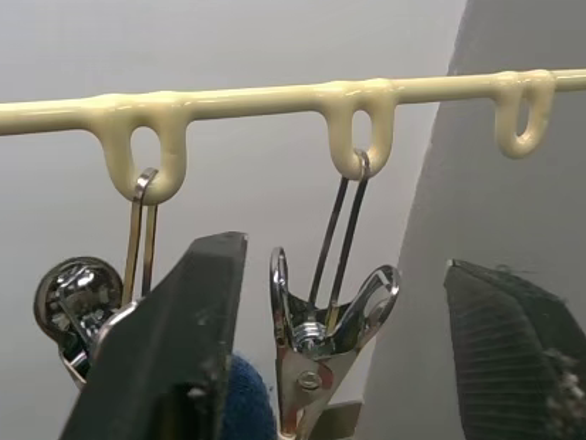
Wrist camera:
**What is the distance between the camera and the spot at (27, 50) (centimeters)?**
63.6 centimeters.

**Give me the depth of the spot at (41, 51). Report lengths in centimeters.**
64.2 centimeters.

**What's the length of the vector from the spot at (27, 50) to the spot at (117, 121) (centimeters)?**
60.1 centimeters.

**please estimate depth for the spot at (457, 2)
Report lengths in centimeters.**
83.6 centimeters.

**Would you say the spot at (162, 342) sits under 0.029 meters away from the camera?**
No.

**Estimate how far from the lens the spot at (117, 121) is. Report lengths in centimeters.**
12.1 centimeters.

